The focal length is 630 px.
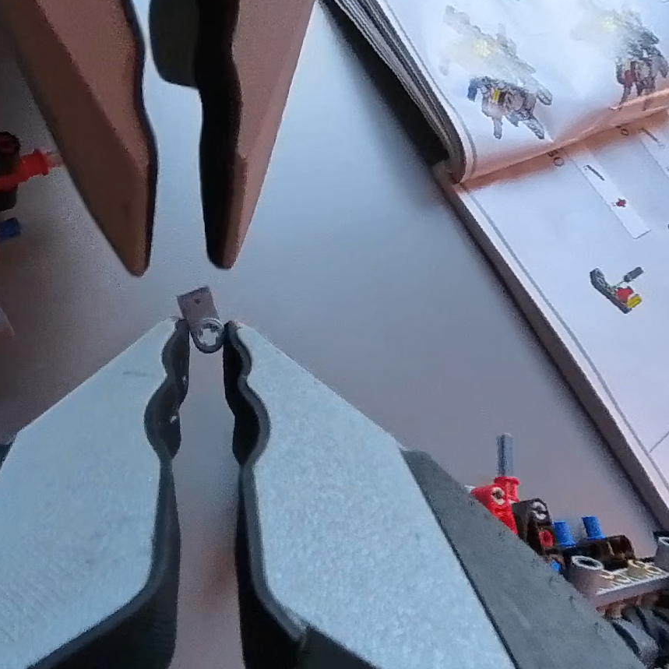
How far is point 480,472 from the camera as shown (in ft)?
0.745

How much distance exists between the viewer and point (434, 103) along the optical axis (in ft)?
0.889

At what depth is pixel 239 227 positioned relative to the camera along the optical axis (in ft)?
0.463

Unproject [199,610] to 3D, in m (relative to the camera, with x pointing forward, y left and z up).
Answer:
(0.156, 0.036, -0.073)

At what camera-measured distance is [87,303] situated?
17.4 cm

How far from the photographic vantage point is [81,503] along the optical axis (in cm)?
7.8

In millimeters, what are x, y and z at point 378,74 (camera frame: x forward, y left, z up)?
(285, -14, 108)

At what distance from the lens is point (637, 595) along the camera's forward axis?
0.200m

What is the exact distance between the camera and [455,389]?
0.236 m

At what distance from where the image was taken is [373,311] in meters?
0.231

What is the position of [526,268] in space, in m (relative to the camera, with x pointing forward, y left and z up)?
(0.276, -0.072, 0.025)

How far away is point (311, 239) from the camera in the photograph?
229mm
